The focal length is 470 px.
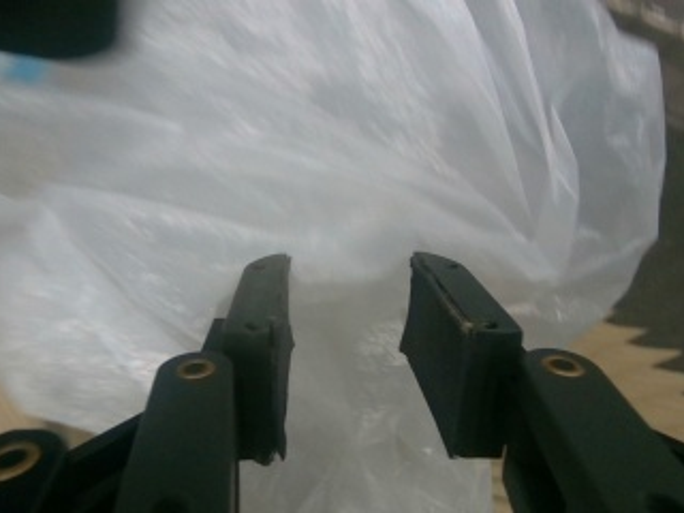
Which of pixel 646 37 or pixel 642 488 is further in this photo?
pixel 646 37

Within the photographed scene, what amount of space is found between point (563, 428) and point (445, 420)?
1.13 inches

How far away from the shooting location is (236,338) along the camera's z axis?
75 millimetres

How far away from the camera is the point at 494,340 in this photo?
3.04 inches

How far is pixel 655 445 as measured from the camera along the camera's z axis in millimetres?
58

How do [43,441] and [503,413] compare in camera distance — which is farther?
[503,413]

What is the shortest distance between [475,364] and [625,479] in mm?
28

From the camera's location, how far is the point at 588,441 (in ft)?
0.191

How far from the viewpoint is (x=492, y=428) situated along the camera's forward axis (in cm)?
8.2

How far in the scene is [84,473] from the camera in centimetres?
5.8

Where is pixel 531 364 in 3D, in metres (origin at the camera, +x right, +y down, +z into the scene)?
(0.029, 0.017, 0.073)

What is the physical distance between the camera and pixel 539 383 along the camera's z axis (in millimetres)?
69

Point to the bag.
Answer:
(336, 137)

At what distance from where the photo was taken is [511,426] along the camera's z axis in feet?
0.257

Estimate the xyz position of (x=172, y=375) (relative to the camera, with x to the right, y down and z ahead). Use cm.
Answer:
(-2.5, 1.8, 6.7)

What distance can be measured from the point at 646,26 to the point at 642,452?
14.3 cm

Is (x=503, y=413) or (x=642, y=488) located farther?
(x=503, y=413)

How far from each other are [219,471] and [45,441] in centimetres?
2.5
